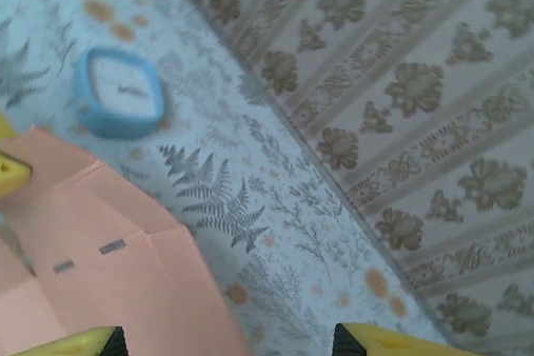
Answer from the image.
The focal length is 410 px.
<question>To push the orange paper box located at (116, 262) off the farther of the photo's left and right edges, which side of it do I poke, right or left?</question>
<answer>left</answer>
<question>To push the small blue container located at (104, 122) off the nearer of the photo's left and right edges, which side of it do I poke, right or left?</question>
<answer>right</answer>
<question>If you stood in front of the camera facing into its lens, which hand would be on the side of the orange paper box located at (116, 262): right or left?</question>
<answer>right</answer>
